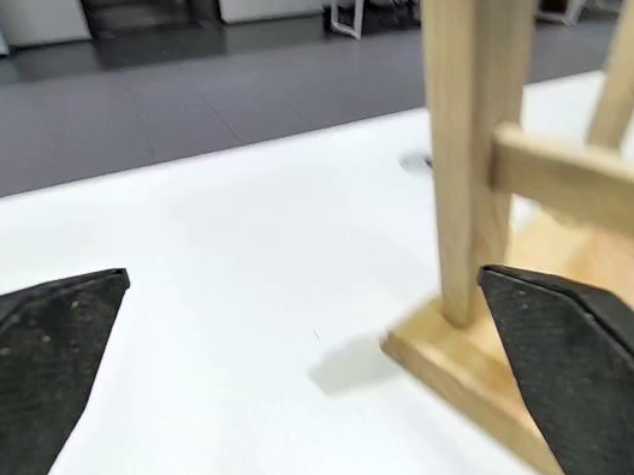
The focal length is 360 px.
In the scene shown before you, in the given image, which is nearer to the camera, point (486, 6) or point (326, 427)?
point (486, 6)

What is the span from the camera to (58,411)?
7.1cm

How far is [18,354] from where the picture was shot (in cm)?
6.3

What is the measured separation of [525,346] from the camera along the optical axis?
0.08 metres

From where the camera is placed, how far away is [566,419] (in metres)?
0.06

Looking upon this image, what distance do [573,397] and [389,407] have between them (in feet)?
0.46

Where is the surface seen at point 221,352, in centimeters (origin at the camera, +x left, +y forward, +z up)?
(5.9, 22.2, -7.2)

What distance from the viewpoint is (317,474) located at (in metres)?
0.16

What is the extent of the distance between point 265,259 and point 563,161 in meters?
0.21

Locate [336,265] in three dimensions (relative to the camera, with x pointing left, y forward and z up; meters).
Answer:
(-0.015, 0.283, -0.022)

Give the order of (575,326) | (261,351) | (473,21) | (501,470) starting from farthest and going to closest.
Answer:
(261,351) → (501,470) → (473,21) → (575,326)

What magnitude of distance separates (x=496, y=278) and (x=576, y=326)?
0.085 feet

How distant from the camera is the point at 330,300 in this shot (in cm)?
25.4

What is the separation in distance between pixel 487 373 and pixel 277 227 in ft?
0.67

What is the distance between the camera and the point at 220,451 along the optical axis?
176mm

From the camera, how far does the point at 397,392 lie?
7.69 inches

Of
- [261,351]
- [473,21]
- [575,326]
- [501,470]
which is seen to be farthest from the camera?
[261,351]

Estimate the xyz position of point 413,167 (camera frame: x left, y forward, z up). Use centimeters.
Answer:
(-10.4, 39.6, 7.5)

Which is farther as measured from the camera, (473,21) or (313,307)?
(313,307)

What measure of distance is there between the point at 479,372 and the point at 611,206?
0.10 meters

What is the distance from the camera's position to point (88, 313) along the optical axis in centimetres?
8.3

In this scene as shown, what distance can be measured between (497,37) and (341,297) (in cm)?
17.4

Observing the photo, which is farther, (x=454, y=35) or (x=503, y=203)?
(x=503, y=203)
